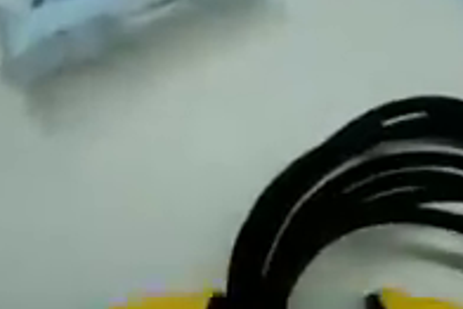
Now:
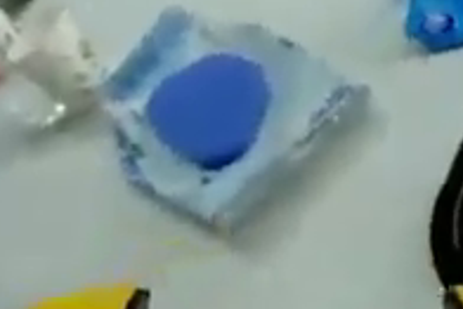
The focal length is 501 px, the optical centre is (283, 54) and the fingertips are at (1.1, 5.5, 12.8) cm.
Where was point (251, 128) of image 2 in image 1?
out of view
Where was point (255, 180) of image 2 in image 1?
[82, 28]
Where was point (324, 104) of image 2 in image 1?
out of view
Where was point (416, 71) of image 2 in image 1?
out of view
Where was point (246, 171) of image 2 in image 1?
[82, 10]
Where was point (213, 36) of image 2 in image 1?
out of view
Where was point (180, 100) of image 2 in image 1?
out of view
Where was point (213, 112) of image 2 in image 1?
out of view
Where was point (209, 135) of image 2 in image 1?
out of view
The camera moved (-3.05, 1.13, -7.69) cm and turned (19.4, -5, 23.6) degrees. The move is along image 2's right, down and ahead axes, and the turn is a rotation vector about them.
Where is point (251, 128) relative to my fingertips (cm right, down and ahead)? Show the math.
In image 1: out of view, so can't triangulate
Estimated depth ≈ 28.0 cm
Right of the camera = (x − centre x) × depth ÷ focal length = (251 − 283) × 28.0 ÷ 501 = -1.8 cm
Down from the camera = (y − centre y) × depth ÷ focal length = (128 − 54) × 28.0 ÷ 501 = 4.1 cm
From the fingertips = (right, down, depth) − fingertips = (-1.8, 4.1, 28.0) − (1.1, 5.5, 12.8) = (-2.9, -1.4, 15.2) cm
Between the fingers? no
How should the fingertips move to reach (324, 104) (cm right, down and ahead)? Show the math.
In image 1: out of view, so can't triangulate
Estimated depth ≈ 26.4 cm
Right of the camera = (x − centre x) × depth ÷ focal length = (324 − 283) × 26.4 ÷ 501 = 2.2 cm
Down from the camera = (y − centre y) × depth ÷ focal length = (104 − 54) × 26.4 ÷ 501 = 2.6 cm
From the fingertips = (right, down, depth) − fingertips = (2.2, 2.6, 26.4) − (1.1, 5.5, 12.8) = (1.1, -2.9, 13.6) cm
Between the fingers? no
